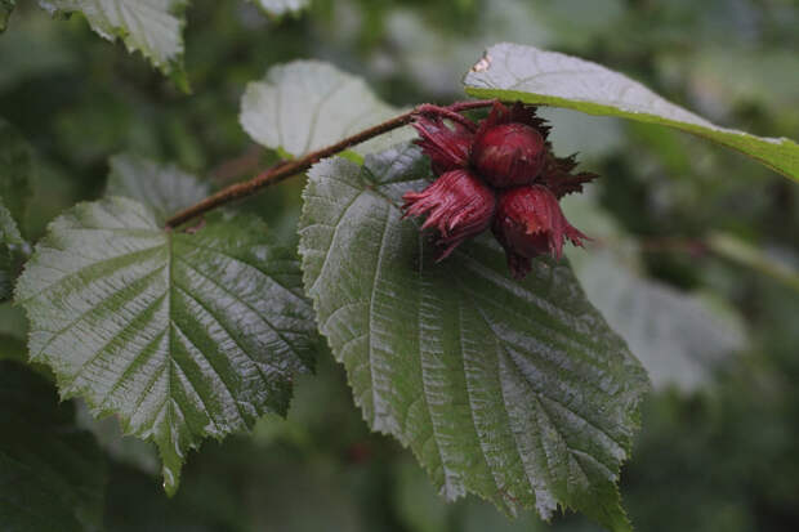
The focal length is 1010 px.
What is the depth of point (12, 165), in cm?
29.4
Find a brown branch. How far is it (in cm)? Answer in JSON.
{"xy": [306, 162], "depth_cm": 26.7}
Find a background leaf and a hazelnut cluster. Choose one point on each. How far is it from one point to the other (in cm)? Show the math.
Background leaf: pixel (166, 321), depth: about 25.4 cm
Hazelnut cluster: pixel (495, 184), depth: about 24.2 cm
Difference in the image plane: about 8.8 cm
Depth difference = 25.4 - 24.2 = 1.2 cm
Straight-line distance = sqrt(difference in the image plane^2 + depth difference^2) = sqrt(8.8^2 + 1.2^2) = 8.9 cm
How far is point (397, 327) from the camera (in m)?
0.240
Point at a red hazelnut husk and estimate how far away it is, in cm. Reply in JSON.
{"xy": [452, 208], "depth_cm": 23.6}
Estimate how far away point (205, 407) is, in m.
0.244
